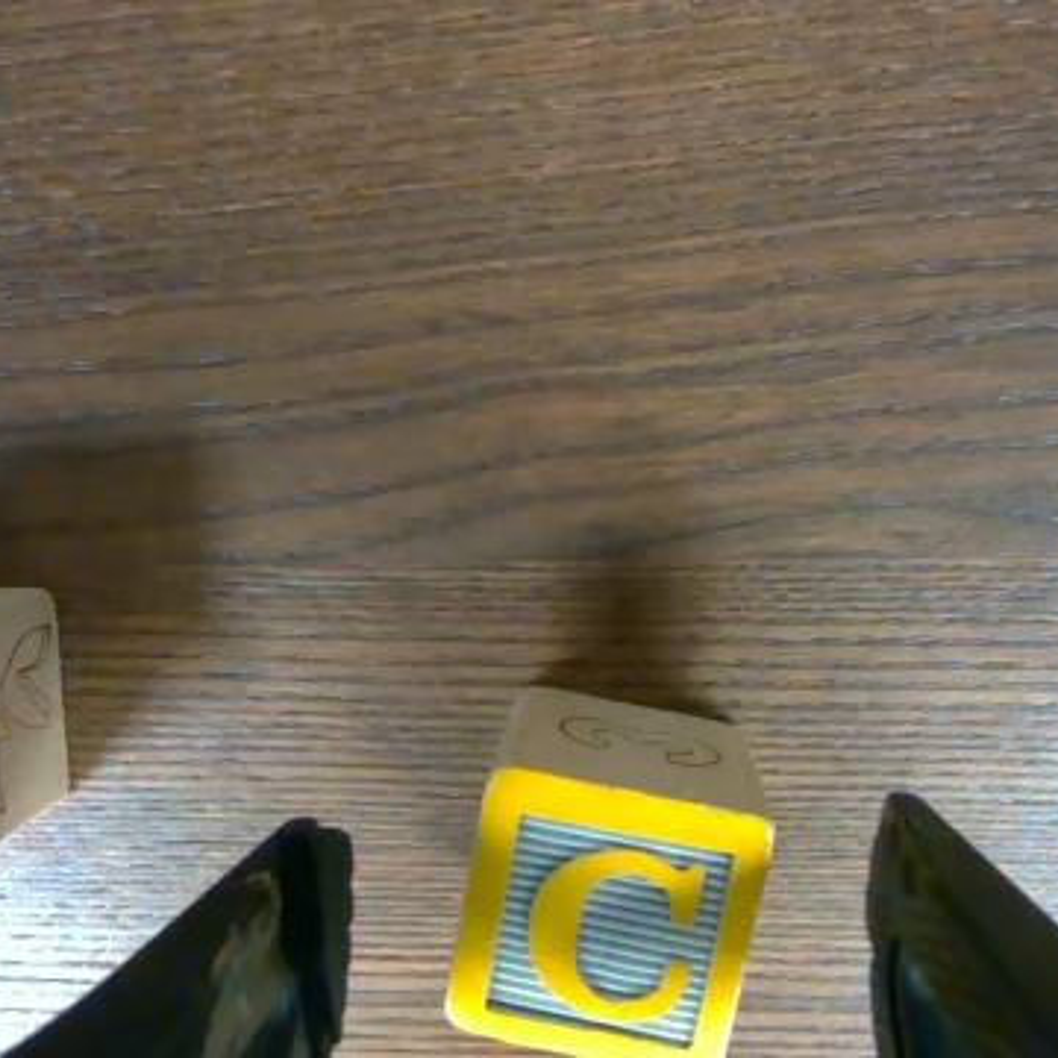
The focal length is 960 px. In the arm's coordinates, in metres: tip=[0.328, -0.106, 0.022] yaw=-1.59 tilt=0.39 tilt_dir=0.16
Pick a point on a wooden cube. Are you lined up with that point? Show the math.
Wooden cube: pixel (624, 827)
Going straight down, the gripper lands at: (567, 867)
Gap right in the picture: about 0.006 m
Gap up in the picture: about 0.004 m
Picture right, in the arm's axes = (cos(yaw), sin(yaw)) = (cos(-1.59), sin(-1.59)) = (-0.019, -1.000)
Picture up, in the arm's axes = (-sin(yaw), cos(yaw)) = (1.000, -0.019)
Move = gap right * picture right + gap up * picture up = 0.006 * (-0.019, -1.000) + 0.004 * (1.000, -0.019) = (0.004, -0.006) m
New position = tip + move = (0.328, -0.106) + (0.004, -0.006) = (0.332, -0.112) m
Distance to move = sqrt(0.004^2 + (-0.006)^2) = 0.007 m
Lined up (within 0.02 m)? 0.007 < 0.02, so yes
